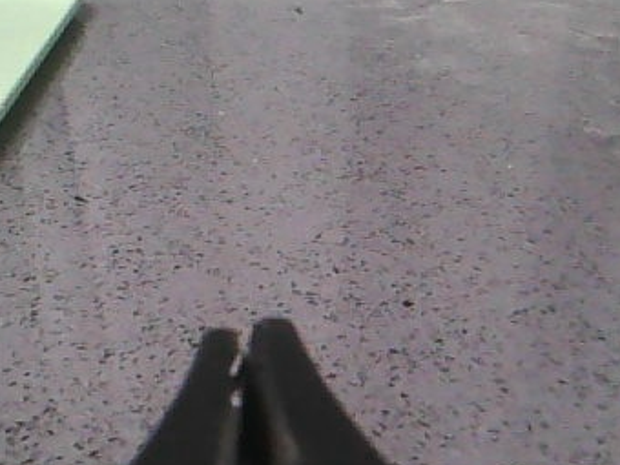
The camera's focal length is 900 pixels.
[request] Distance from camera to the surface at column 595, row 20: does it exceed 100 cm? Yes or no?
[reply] no
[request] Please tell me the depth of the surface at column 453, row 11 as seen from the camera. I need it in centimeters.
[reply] It's about 55.3 cm away.
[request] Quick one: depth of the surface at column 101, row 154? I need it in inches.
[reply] Its depth is about 14.0 in.
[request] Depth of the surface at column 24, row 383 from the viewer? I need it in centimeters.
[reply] Depth: 23.8 cm.
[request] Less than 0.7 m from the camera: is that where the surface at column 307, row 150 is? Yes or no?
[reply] yes
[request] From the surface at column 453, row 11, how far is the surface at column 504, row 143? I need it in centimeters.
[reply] I get 19.2 cm.
